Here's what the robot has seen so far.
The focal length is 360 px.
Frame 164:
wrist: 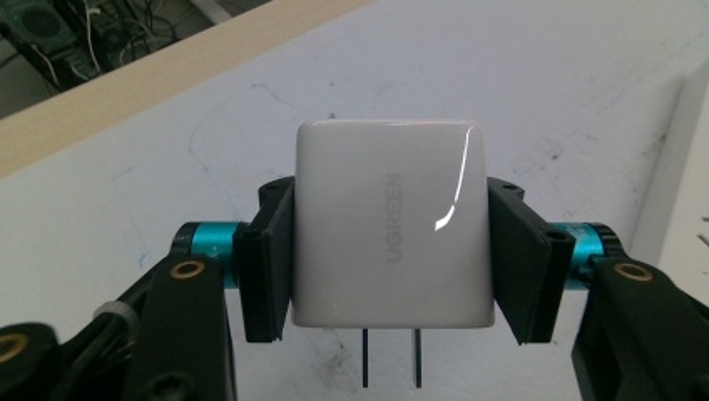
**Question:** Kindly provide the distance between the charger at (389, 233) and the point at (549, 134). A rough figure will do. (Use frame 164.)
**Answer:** 202 millimetres.

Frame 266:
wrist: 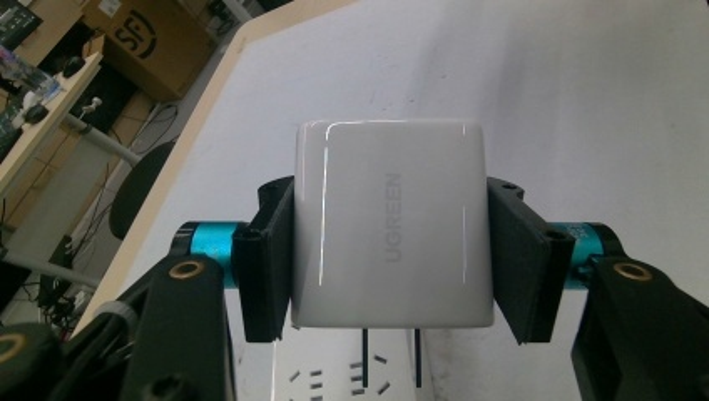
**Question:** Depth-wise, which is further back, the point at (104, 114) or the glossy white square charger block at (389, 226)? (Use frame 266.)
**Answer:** The point at (104, 114).

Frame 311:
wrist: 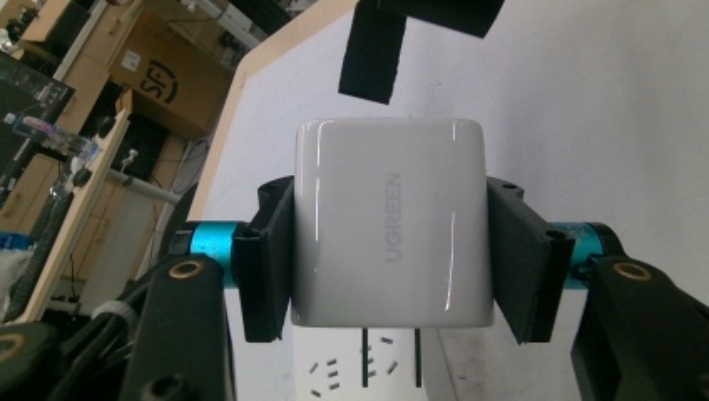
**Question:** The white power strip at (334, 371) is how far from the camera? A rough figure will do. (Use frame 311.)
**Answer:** 204 millimetres.

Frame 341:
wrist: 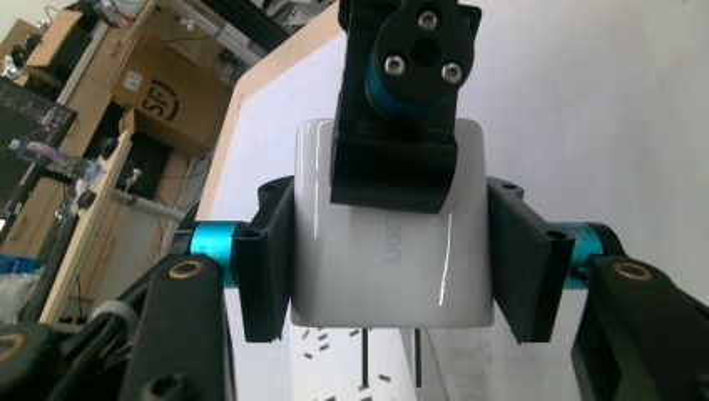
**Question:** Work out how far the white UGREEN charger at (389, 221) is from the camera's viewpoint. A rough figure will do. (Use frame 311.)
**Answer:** 77 millimetres.

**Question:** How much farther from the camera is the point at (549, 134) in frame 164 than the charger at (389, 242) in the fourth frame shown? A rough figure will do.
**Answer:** 156 millimetres.

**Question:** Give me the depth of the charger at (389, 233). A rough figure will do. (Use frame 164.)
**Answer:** 91 millimetres.

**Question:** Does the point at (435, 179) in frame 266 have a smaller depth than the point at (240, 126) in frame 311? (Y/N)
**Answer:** Y.

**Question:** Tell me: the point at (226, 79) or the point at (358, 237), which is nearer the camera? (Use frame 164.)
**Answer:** The point at (358, 237).

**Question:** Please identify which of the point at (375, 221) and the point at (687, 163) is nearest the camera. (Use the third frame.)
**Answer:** The point at (375, 221).

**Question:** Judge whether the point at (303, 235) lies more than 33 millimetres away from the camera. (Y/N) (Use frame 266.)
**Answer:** Y.

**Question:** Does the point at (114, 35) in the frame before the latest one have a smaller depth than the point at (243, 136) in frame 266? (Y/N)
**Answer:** N.

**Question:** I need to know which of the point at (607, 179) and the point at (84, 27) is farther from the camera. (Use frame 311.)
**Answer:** The point at (84, 27).

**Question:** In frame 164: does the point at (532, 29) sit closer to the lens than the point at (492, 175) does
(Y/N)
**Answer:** N.

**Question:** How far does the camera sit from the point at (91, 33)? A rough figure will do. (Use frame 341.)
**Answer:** 2280 millimetres.

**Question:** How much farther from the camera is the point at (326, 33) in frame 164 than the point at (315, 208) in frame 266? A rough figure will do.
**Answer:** 224 millimetres.

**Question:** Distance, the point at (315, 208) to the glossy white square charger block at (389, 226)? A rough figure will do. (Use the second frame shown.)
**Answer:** 17 millimetres.

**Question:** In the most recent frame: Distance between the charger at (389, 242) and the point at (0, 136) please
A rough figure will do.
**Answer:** 1804 millimetres.

